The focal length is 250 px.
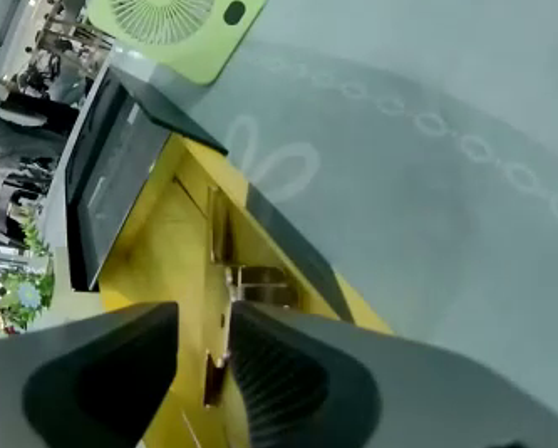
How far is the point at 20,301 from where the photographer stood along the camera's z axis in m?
0.221

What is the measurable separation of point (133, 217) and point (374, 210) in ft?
0.765

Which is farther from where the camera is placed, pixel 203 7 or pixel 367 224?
pixel 203 7

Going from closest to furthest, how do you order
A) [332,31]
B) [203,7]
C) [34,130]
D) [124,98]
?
1. [332,31]
2. [203,7]
3. [124,98]
4. [34,130]

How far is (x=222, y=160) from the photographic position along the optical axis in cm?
20.3

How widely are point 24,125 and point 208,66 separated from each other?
220.2 centimetres

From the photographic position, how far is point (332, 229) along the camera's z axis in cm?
16.3

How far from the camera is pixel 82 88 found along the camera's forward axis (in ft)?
6.216

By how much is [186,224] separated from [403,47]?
0.736 feet

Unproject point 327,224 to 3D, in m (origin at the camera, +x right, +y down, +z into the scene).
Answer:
(0.030, 0.000, 0.165)

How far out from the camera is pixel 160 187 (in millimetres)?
246

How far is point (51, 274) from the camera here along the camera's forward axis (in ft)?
0.964

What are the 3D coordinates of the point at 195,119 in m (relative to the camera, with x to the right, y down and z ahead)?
(-0.090, -0.116, 0.254)

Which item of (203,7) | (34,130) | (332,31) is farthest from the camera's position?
(34,130)

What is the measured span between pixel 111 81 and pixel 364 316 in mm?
370

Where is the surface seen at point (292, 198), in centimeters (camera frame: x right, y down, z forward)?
(1.0, -1.7, 18.0)

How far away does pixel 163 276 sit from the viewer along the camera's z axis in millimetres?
241

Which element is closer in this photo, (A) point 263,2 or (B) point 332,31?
(B) point 332,31

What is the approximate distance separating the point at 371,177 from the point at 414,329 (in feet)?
0.283

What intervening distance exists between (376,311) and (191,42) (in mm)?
281

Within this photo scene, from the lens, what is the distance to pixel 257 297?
154mm

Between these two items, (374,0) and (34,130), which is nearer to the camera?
(374,0)

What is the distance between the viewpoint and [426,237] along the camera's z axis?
0.134 meters
